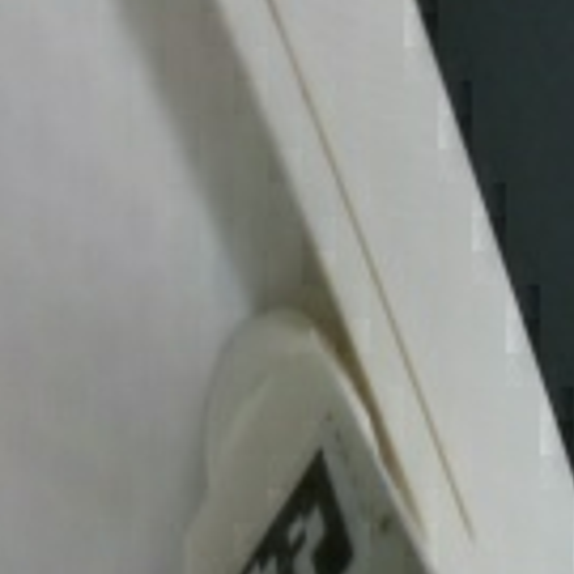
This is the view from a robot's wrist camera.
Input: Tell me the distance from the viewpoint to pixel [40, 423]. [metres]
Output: About 0.146 m from the camera.
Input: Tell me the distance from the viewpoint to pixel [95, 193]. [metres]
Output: About 0.142 m from the camera.
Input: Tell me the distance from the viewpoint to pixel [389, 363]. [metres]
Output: About 0.128 m from the camera.
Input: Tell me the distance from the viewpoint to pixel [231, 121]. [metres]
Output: About 0.145 m from the camera.
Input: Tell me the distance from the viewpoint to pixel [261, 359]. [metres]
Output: About 0.131 m from the camera.
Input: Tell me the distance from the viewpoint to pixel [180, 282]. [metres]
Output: About 0.147 m from the camera.
